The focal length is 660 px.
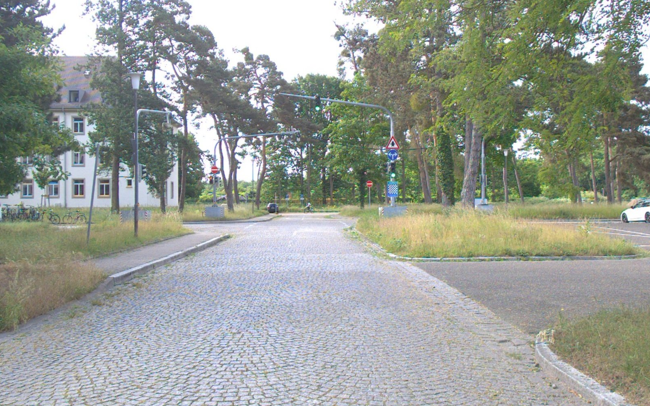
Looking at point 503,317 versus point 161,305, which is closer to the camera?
point 503,317

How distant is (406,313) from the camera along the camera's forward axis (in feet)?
29.8

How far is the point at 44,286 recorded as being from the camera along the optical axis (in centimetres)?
1017

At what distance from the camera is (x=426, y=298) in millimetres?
10666

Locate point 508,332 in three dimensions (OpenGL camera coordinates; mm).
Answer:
(2236, -1507, -8002)

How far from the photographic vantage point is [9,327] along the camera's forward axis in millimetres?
8430

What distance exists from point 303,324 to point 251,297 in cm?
238

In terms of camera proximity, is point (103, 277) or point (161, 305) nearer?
point (161, 305)

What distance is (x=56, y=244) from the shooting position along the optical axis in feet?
53.7

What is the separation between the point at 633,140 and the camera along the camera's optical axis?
2341 inches

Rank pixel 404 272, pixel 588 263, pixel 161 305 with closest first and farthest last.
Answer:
pixel 161 305, pixel 404 272, pixel 588 263

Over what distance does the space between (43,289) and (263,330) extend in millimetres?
4225

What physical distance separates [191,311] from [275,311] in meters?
1.19

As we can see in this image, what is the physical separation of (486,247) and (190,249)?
8954 millimetres

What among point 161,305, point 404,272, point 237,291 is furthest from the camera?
point 404,272

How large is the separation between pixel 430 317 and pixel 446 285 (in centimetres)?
349

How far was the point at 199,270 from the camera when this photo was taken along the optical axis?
1486cm

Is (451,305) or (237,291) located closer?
(451,305)

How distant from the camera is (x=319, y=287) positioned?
11.5 meters

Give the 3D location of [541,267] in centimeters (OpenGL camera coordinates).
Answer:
(482, -136, -1464)

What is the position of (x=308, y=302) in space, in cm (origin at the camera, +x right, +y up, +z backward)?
(-24, -141, -973)

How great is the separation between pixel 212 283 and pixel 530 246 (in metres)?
9.60

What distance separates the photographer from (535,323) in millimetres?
8488
